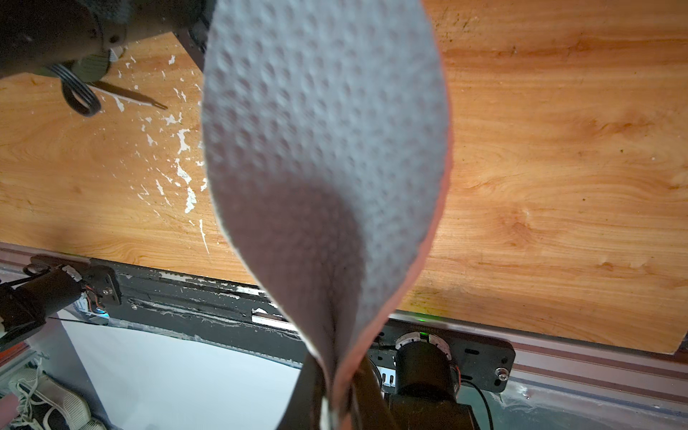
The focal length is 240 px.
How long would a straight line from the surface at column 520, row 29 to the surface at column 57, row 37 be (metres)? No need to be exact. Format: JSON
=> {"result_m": 0.28}
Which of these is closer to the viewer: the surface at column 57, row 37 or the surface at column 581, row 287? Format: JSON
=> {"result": "surface at column 57, row 37"}
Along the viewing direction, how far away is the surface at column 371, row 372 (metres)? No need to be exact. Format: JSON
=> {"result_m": 0.07}
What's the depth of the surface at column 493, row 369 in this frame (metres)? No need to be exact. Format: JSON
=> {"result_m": 0.28}
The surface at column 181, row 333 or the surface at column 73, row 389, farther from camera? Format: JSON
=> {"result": "surface at column 73, row 389"}
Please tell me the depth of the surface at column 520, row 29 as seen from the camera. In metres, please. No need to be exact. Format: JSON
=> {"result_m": 0.19}
